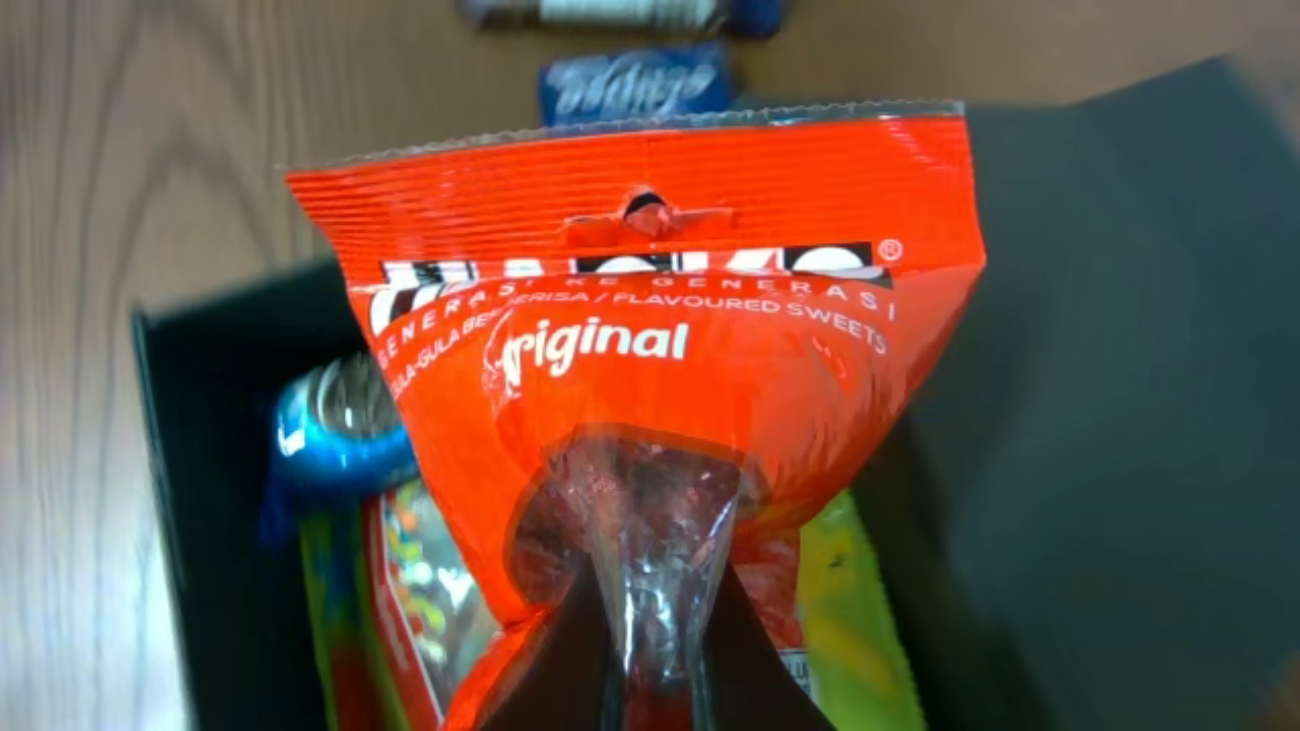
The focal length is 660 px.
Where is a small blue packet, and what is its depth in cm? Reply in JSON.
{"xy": [657, 82], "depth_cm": 26.3}
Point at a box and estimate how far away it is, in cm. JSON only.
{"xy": [1081, 496], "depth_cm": 18.7}
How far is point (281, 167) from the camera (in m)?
0.28
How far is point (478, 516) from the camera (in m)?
0.09
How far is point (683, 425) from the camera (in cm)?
7.4
